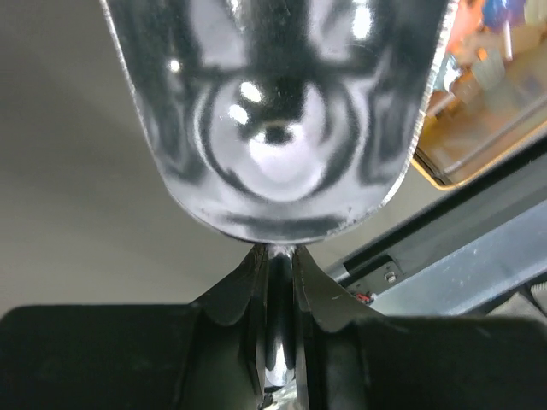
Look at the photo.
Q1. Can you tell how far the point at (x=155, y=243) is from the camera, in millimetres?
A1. 232

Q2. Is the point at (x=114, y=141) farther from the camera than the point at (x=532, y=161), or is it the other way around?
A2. point at (x=532, y=161)

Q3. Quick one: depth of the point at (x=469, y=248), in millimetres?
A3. 465

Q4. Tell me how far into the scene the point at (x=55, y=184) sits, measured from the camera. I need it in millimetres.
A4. 169

